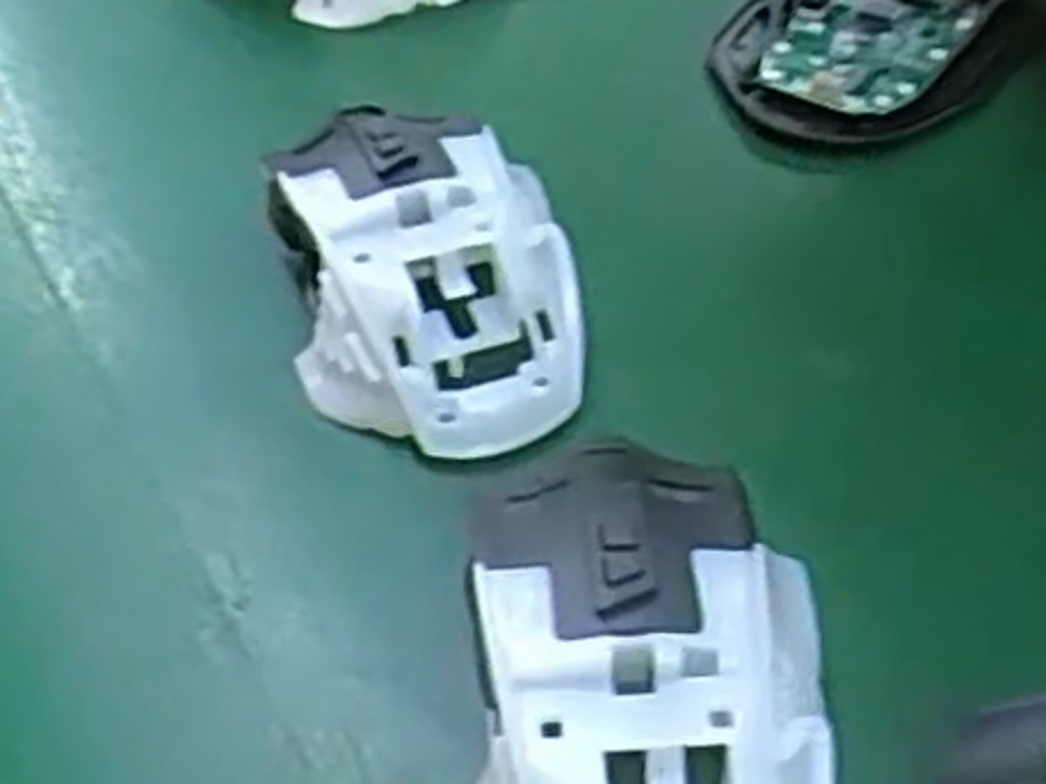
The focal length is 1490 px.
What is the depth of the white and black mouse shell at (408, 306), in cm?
34.7
